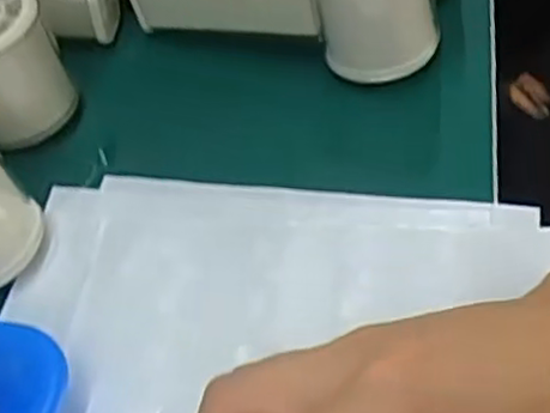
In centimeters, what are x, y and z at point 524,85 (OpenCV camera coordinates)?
(18.6, -9.0, 60.1)

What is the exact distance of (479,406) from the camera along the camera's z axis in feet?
0.73

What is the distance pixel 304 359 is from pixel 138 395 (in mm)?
88

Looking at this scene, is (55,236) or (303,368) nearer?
(303,368)

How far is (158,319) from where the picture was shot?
1.064ft

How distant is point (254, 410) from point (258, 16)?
227 millimetres

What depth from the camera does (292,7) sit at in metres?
0.39

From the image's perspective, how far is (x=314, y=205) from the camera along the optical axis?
1.166 feet

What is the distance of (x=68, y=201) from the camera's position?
0.38m

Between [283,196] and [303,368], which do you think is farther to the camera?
[283,196]

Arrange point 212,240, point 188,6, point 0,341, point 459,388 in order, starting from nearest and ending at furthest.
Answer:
point 459,388
point 0,341
point 212,240
point 188,6

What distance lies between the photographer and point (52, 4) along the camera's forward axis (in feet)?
1.38

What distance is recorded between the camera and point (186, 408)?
0.30 m

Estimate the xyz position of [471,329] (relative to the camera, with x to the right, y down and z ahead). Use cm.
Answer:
(5.8, 3.6, 23.7)

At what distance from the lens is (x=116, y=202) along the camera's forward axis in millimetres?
371

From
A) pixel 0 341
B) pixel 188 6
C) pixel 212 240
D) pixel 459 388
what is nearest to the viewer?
pixel 459 388

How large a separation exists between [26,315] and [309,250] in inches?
4.56

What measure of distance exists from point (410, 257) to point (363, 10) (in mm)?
116

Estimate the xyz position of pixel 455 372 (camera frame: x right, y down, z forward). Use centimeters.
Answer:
(5.0, 4.6, 22.4)

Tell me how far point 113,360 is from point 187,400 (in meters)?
0.03

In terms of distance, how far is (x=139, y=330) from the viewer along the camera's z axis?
32.2 cm

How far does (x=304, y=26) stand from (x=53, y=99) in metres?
0.12

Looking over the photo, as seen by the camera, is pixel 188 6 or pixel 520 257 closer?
pixel 520 257
